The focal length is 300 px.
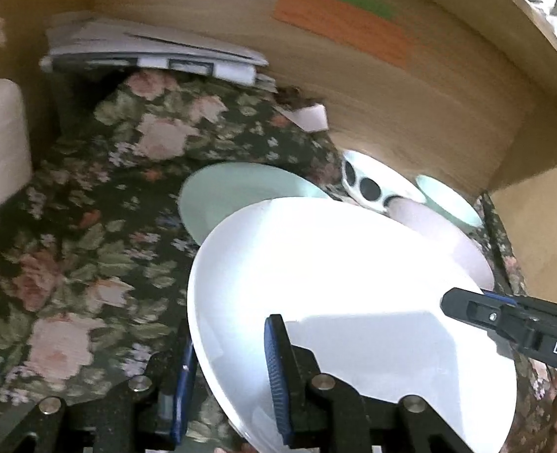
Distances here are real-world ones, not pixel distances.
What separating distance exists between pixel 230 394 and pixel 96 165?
0.278 metres

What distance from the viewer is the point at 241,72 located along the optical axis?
0.261 metres

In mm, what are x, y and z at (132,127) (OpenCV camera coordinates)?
(-139, -100, 262)

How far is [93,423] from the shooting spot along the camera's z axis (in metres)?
0.054

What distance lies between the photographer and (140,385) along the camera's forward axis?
0.067 m

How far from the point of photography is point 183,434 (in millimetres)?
62

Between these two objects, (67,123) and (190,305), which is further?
(67,123)

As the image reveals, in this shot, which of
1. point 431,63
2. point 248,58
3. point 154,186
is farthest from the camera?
point 431,63

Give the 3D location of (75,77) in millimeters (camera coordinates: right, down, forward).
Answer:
(-236, -189, 274)

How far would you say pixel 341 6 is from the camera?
1.101 feet

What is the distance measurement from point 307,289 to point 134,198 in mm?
200

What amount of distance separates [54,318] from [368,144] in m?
0.486

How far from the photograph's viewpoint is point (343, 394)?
0.229ft

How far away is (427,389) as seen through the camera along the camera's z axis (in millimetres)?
131

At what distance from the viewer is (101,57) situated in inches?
8.10

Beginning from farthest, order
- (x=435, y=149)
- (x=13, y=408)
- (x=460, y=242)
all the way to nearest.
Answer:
(x=435, y=149)
(x=460, y=242)
(x=13, y=408)

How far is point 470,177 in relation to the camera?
1.736 feet

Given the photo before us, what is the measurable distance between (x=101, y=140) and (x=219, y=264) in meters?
0.223

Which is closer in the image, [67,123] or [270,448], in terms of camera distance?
[270,448]

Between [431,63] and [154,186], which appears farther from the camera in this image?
[431,63]

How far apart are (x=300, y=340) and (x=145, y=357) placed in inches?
3.83

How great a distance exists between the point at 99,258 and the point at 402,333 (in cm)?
22.0

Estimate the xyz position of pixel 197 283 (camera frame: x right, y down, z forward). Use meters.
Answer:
(-0.031, 0.023, 0.115)
